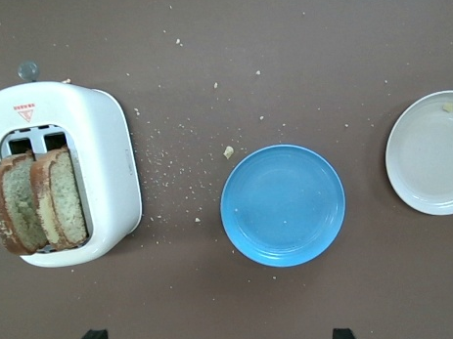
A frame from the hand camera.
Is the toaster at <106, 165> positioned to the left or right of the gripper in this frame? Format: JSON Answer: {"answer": "left"}
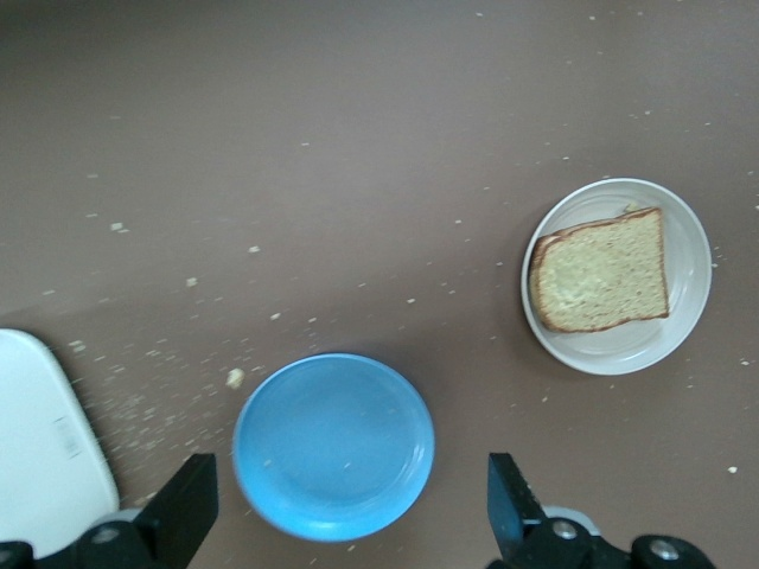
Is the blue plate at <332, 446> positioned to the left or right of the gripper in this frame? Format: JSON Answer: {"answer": "left"}
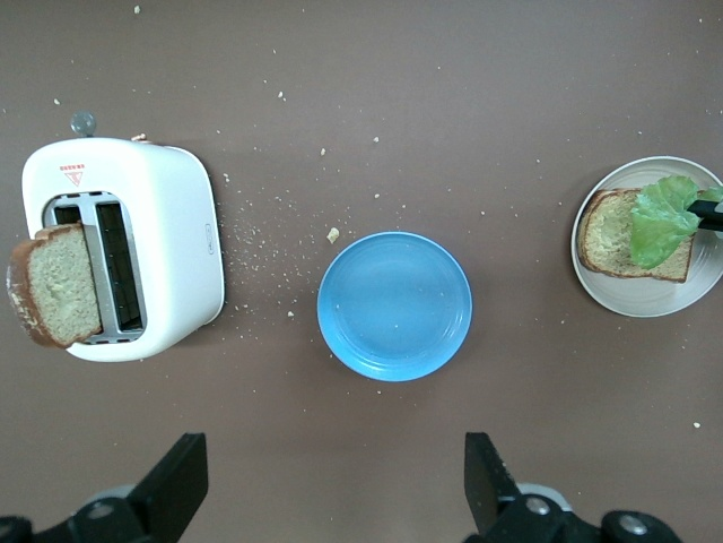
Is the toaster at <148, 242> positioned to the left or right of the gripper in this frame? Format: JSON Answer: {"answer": "left"}
